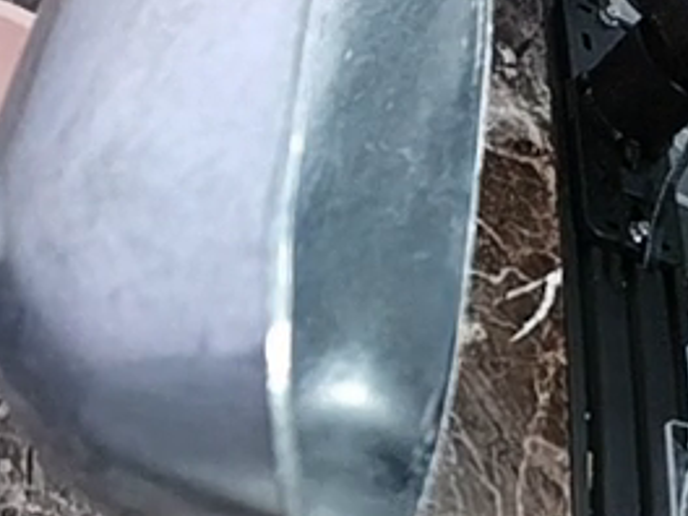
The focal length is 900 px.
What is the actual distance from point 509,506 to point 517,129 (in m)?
0.217

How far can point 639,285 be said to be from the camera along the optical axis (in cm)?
46.3

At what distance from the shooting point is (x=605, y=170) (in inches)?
19.05

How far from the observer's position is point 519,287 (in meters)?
0.427

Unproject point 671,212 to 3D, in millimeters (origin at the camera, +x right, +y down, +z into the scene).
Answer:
(186, -29, 490)

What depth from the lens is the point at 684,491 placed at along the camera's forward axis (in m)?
0.402

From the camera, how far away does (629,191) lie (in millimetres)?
478

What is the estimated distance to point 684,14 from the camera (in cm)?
41.3

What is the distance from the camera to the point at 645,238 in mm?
462

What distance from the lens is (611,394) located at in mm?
417

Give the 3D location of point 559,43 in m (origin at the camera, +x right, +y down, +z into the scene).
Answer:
(0.133, -0.138, 0.545)

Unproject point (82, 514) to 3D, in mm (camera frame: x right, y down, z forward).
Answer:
(-92, 87, 294)

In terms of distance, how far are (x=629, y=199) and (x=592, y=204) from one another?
0.088 feet

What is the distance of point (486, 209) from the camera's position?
444mm
